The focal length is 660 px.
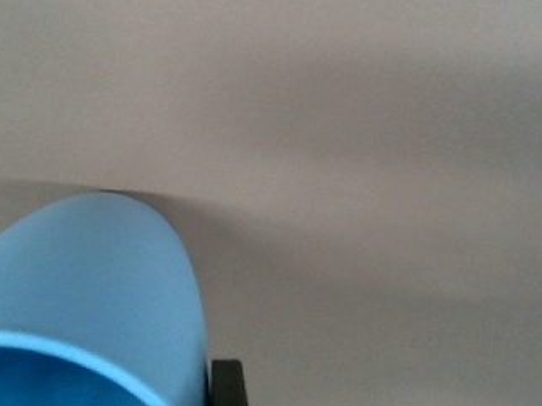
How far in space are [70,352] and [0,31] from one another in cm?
11.2

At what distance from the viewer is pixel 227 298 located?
0.747ft

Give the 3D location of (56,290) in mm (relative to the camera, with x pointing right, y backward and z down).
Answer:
(-48, -146, 19)

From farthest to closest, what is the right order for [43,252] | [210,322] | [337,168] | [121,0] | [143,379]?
[210,322] > [337,168] > [121,0] > [43,252] > [143,379]

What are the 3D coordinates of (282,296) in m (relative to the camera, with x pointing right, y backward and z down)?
(0.004, -0.227, 0.032)

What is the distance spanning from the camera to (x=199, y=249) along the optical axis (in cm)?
22.0

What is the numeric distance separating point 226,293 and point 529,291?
104 mm

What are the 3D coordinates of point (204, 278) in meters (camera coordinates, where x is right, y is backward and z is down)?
(-0.023, -0.225, 0.025)

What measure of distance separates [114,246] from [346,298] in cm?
8.6

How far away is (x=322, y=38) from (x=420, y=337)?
11.1 cm

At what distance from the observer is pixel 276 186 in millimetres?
212

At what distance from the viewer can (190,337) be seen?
0.548ft

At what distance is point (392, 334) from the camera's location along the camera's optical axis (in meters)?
0.234

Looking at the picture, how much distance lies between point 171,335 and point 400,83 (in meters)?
0.103

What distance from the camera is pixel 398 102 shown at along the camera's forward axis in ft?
0.663

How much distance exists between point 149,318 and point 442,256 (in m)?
0.110

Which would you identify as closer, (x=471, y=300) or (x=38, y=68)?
(x=38, y=68)

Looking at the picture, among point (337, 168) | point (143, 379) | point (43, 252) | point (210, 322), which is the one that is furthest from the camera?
point (210, 322)

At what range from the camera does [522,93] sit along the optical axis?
0.202 m

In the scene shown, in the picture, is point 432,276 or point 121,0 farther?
point 432,276

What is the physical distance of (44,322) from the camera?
0.132 meters

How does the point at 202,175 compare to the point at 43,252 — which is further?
the point at 202,175

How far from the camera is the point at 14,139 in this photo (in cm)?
20.5
